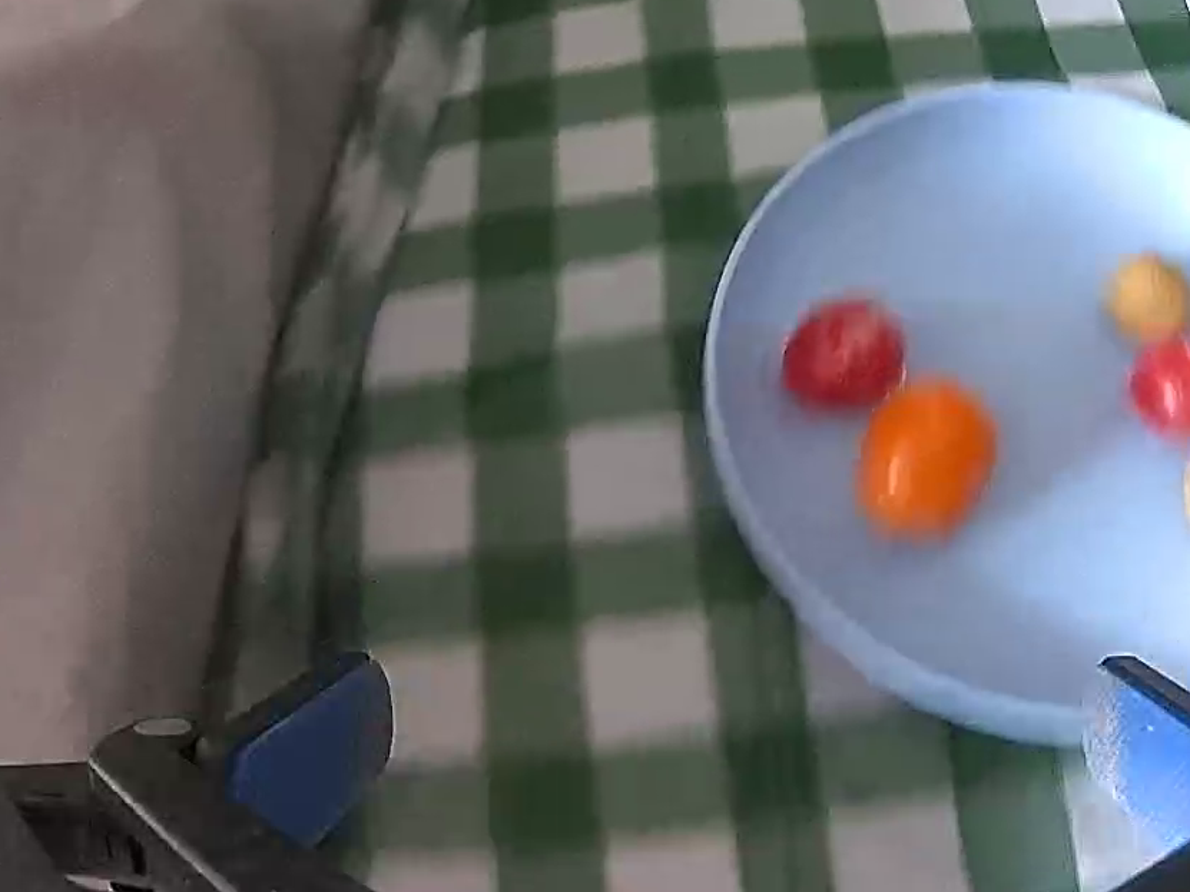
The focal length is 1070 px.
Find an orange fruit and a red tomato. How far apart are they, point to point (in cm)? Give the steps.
Orange fruit: at (925, 454), depth ≈ 26.3 cm
Red tomato: at (842, 354), depth ≈ 28.2 cm
Offset across the image ≈ 3.2 cm
Depth offset = 28.2 - 26.3 = 1.9 cm
Distance = √(offset across the image² + depth offset²) = √(3.2² + 1.9²) = 3.7 cm
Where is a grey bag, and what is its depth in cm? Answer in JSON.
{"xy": [102, 96], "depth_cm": 21.8}
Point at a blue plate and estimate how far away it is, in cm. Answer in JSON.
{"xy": [1061, 669], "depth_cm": 25.8}
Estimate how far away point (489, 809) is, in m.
0.255
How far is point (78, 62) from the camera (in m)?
0.213
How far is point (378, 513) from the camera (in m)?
0.295
